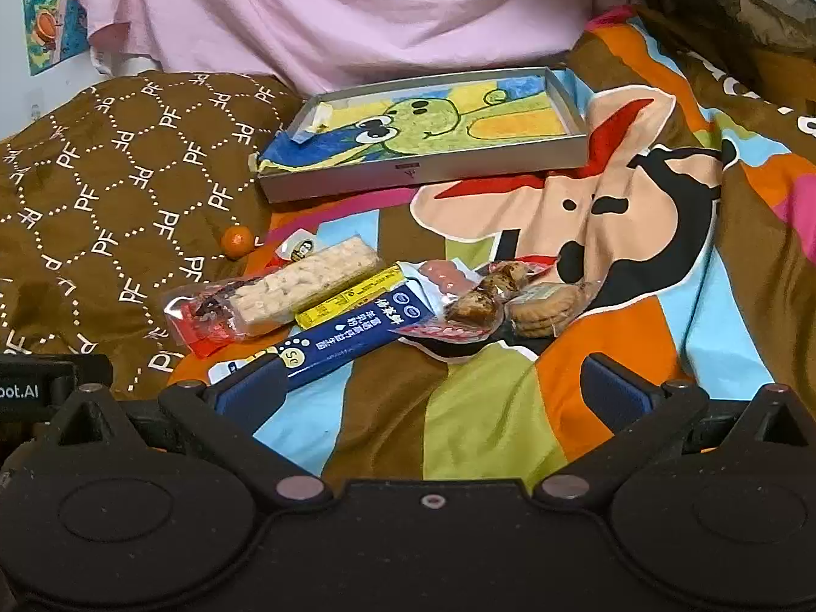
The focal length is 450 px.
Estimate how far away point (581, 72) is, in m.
0.54
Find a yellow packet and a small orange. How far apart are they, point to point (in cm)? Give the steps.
Yellow packet: pixel (350, 300), depth ≈ 35.0 cm
Small orange: pixel (236, 241), depth ≈ 43.0 cm
Gap across the image ≈ 14.3 cm
Depth gap = 43.0 - 35.0 = 8.0 cm
Straight-line distance = √(gap across the image² + depth gap²) = √(14.3² + 8.0²) = 16.4 cm
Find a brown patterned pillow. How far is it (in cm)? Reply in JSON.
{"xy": [96, 194], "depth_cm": 40.7}
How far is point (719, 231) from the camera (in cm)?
26.4
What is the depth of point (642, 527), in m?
0.04
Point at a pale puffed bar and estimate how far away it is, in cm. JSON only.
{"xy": [305, 285], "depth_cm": 34.3}
